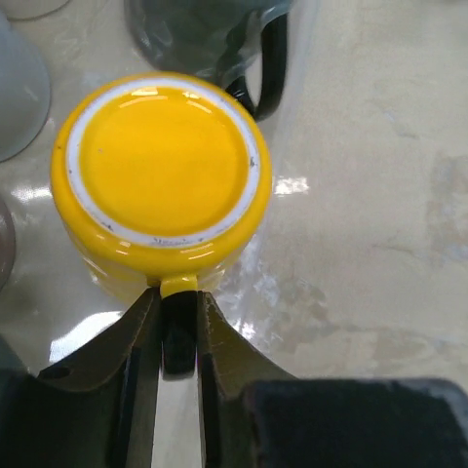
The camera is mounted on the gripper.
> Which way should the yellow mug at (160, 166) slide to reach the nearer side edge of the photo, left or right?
left
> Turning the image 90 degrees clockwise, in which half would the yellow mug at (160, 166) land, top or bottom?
top
